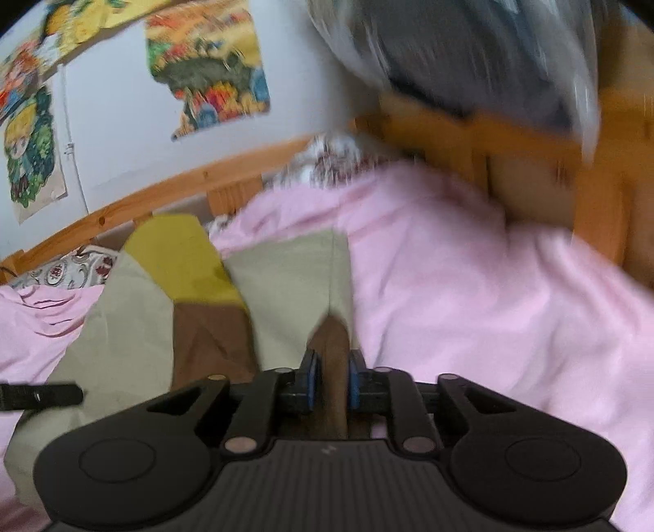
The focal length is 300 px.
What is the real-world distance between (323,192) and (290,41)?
1.536ft

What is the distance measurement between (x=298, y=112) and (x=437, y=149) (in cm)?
38.3

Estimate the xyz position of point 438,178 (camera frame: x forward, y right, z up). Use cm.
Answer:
(34.7, 13.6, 12.8)

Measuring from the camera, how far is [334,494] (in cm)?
4.2

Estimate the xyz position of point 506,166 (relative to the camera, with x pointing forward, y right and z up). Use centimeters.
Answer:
(27.5, 19.3, 12.6)

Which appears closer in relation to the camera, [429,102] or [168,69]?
[429,102]

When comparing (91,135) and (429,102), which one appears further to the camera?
(91,135)

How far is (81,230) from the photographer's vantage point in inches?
21.74

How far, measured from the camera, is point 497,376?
142 mm

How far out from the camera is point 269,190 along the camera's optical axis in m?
0.478

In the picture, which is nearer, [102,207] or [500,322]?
[500,322]

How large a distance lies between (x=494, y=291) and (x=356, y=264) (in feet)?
0.482

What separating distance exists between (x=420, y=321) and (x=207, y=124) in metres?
0.640

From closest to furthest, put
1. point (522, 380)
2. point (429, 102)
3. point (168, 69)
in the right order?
point (522, 380) → point (429, 102) → point (168, 69)

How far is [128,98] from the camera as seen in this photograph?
0.517 metres

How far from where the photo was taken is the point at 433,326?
0.638ft

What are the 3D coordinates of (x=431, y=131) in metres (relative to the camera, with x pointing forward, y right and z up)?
(0.364, 0.139, 0.206)

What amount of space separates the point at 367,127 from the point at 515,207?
0.372 meters

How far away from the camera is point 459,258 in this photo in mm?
245

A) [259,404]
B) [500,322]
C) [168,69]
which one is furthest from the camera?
[168,69]

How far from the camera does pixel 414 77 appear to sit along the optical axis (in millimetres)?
214

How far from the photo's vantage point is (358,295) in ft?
0.939

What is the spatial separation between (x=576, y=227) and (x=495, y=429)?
22.9 cm
